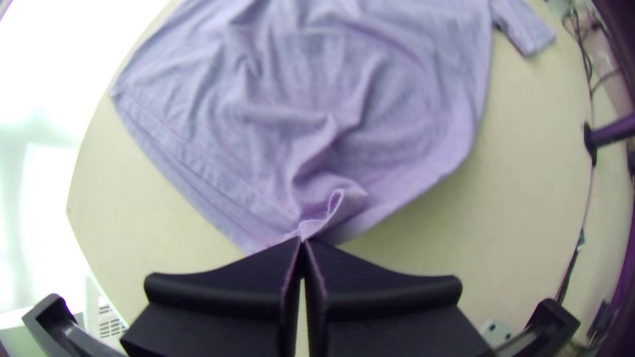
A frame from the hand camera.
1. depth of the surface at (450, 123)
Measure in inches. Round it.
6
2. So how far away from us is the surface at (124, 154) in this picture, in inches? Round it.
9
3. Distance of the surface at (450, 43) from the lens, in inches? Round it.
7
